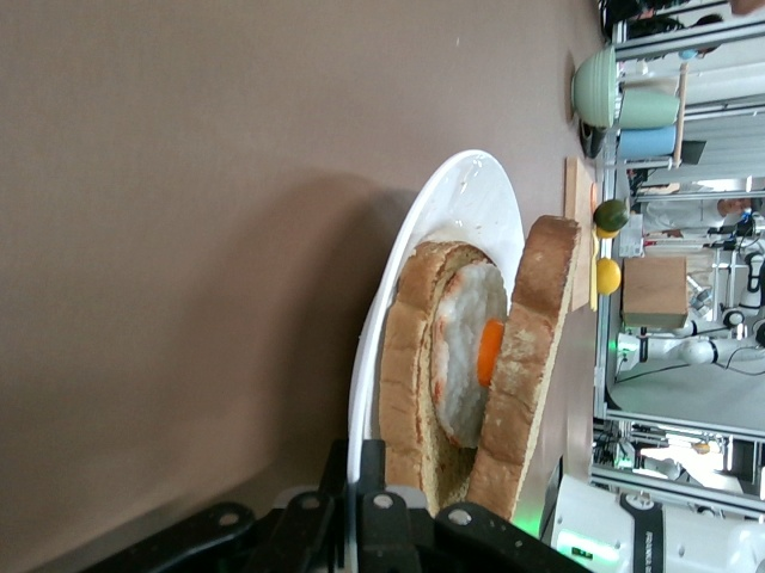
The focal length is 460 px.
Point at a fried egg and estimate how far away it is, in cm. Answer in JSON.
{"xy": [460, 358], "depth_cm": 20.1}
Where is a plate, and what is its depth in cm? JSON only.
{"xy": [466, 203], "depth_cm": 22.6}
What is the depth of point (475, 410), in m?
0.215
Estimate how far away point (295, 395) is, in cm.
16.9
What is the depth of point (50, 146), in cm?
9.7
